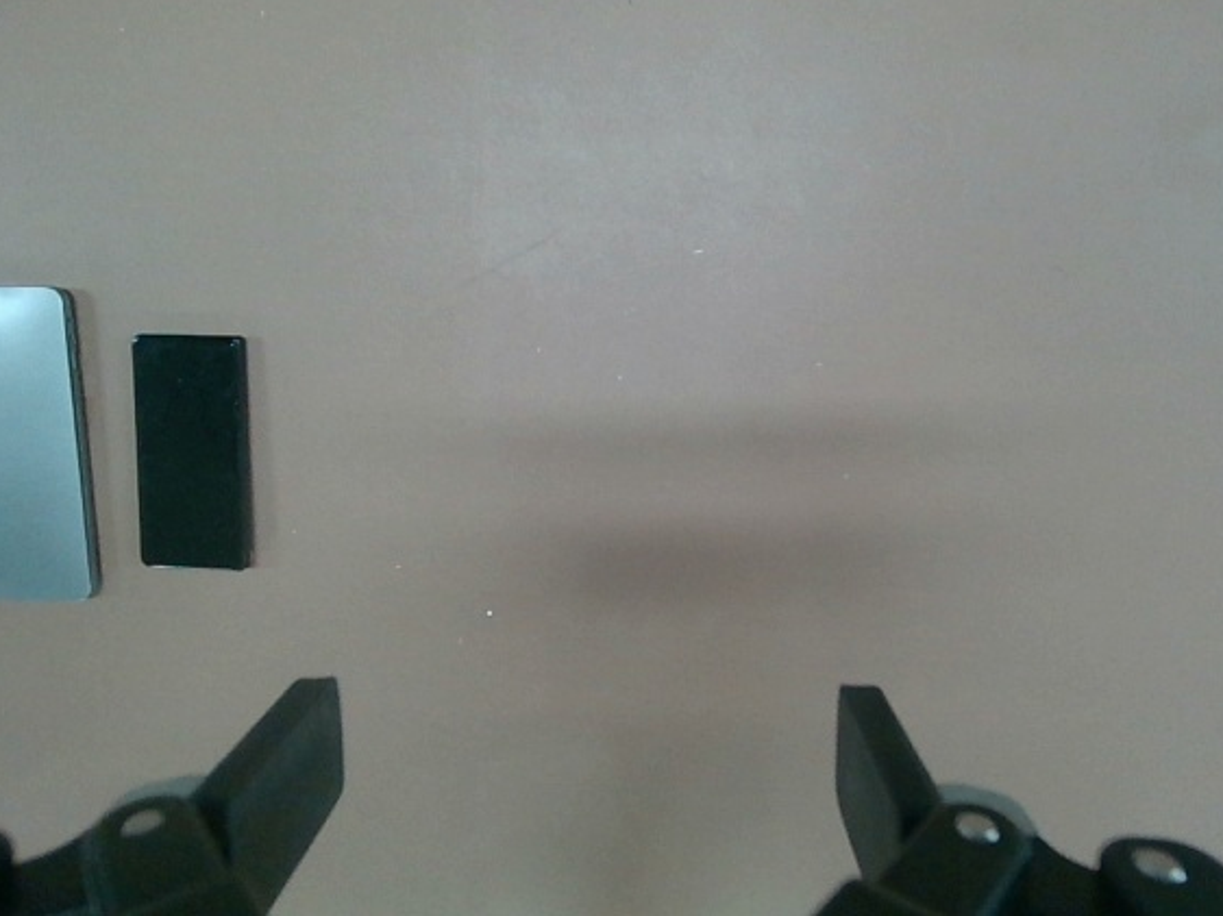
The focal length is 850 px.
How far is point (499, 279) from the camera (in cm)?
53.9
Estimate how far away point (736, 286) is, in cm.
53.6
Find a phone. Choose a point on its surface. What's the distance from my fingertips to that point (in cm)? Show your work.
Where the fingertips would meet: at (598, 703), depth ≈ 16.4 cm
Phone: at (192, 377), depth ≈ 54.4 cm
Forward = object depth − fingertip depth = 54.4 − 16.4 = 38.0 cm
Right of the fingertips ≈ -28.9 cm
Down from the fingertips ≈ -7.3 cm
Straight-line distance = √(forward² + right² + down²) = √(38.0² + (-28.9)² + (-7.3)²) = 48.3 cm
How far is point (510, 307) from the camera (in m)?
0.541
